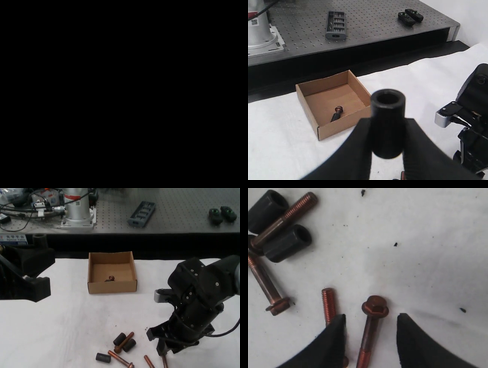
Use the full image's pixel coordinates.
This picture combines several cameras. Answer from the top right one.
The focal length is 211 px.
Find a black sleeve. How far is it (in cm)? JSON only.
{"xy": [388, 107], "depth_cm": 10.0}
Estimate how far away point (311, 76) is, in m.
0.647
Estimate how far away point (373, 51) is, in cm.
75.2
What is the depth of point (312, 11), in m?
0.852
